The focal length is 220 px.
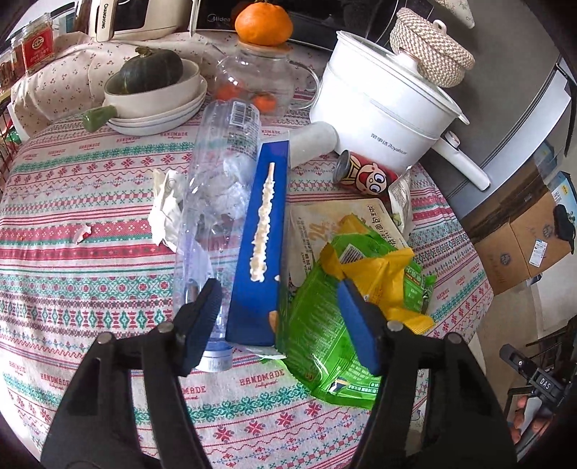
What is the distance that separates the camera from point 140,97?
0.654 feet

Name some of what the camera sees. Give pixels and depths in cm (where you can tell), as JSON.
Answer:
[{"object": "red can", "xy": [364, 173], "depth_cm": 27.0}, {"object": "clear plastic bottle", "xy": [216, 188]}, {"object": "patterned tablecloth", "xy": [90, 281]}, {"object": "woven basket", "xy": [432, 47]}, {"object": "white electric pot", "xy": [382, 105], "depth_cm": 22.9}, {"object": "green snack wrapper", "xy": [317, 331], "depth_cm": 18.9}]

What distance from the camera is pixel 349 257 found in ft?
0.706

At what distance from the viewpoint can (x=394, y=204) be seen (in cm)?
25.1

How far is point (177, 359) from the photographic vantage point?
61 millimetres

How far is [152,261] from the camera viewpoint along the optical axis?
0.188 m

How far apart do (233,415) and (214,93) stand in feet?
1.358

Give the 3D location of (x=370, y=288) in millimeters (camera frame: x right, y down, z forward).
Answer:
(80, 53, 177)

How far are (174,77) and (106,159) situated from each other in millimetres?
150

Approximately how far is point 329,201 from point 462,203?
443 millimetres

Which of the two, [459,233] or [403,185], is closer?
[403,185]

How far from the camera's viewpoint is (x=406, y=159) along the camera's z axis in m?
0.289

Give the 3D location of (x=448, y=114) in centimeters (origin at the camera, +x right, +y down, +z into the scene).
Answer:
(22.9, -15.2, 20.5)

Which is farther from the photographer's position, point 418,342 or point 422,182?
point 422,182

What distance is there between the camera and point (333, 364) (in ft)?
0.566

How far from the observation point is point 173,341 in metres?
0.066

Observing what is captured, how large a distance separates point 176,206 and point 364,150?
0.843 feet

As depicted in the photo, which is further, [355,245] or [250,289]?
[355,245]
